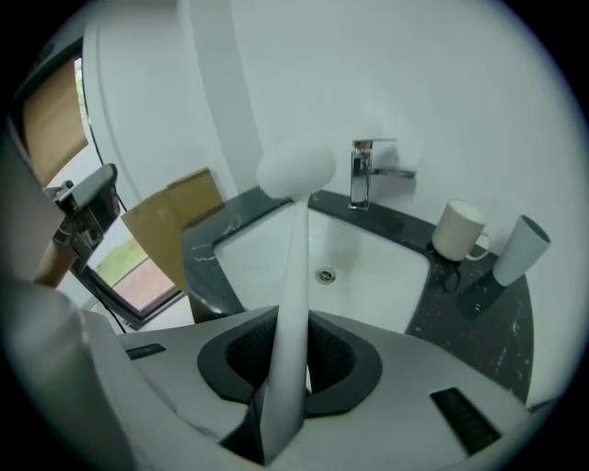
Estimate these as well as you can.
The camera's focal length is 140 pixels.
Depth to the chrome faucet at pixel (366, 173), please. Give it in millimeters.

about 285 mm

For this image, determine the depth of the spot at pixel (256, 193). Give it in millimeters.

about 633 mm

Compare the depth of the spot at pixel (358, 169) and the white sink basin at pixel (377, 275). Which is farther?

the spot at pixel (358, 169)

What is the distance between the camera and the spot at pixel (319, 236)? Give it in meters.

about 0.35 m

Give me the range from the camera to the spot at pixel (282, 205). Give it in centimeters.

about 49 cm

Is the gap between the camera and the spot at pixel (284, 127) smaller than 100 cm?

yes

